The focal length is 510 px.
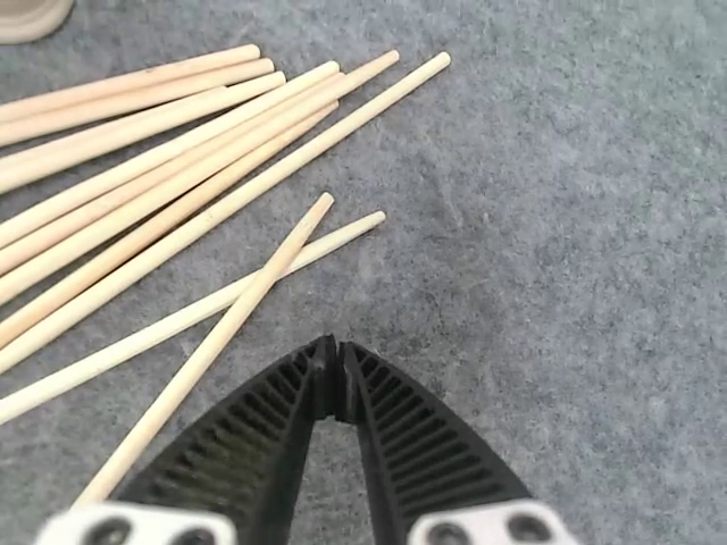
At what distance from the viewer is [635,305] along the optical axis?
0.656 feet

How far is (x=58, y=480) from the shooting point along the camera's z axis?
133mm

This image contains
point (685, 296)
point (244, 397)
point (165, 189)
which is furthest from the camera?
point (685, 296)

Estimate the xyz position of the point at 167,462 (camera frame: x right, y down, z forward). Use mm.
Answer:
(-32, 33, 88)

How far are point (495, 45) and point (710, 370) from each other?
0.155 meters

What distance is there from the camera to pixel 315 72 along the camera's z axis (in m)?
0.181

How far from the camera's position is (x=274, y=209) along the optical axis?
167 millimetres

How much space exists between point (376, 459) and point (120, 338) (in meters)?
0.088

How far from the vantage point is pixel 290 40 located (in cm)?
18.5

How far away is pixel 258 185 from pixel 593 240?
13.0 cm

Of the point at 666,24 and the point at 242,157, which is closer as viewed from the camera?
the point at 242,157

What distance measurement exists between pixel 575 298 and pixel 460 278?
0.154 ft

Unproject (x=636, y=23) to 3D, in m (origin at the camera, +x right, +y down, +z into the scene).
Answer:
(0.130, -0.115, 0.242)

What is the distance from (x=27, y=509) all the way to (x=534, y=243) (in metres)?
0.177

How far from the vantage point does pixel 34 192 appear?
5.78 inches

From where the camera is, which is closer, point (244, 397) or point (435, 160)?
point (244, 397)

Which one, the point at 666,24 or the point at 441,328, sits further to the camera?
the point at 666,24

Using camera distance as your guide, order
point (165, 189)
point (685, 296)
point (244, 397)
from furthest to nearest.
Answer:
point (685, 296) → point (165, 189) → point (244, 397)

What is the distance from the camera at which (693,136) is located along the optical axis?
9.19 inches

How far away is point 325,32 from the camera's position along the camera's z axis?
190 mm

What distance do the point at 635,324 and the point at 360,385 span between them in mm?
135

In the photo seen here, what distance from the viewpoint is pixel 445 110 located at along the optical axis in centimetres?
19.7

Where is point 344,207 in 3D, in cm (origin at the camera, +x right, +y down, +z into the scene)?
(-0.5, -2.1, 17.5)
